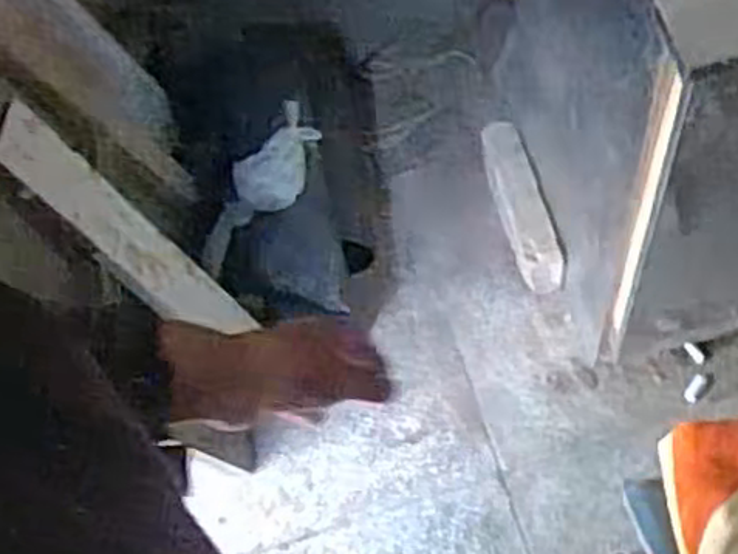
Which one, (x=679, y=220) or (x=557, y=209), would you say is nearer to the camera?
(x=679, y=220)

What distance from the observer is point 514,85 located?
5.087 ft

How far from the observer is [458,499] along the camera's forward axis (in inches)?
55.52

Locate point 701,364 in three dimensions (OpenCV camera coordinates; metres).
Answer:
(0.455, 0.120, 1.426)

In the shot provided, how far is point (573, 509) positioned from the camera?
137.6cm

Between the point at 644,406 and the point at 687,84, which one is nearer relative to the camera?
the point at 687,84

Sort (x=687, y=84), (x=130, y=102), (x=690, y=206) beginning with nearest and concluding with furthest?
1. (x=687, y=84)
2. (x=690, y=206)
3. (x=130, y=102)

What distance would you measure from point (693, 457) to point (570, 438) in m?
0.39

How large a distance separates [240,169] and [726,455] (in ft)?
2.41

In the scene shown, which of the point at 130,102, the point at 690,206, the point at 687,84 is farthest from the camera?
the point at 130,102

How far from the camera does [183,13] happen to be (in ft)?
5.62

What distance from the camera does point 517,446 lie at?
1.42 m

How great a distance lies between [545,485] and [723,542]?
421 mm

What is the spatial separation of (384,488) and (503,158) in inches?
19.70

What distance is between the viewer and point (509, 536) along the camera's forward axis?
1.39 meters

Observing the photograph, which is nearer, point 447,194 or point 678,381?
point 678,381

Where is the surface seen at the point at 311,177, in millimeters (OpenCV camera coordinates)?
(-78, -136, 1438)

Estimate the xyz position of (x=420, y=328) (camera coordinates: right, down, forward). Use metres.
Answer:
(0.073, 0.074, 1.504)

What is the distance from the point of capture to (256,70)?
5.560ft

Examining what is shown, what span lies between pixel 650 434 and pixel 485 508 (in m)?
0.24

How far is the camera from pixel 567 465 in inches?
55.11

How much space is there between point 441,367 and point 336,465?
200mm

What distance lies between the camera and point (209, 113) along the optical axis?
1658 mm
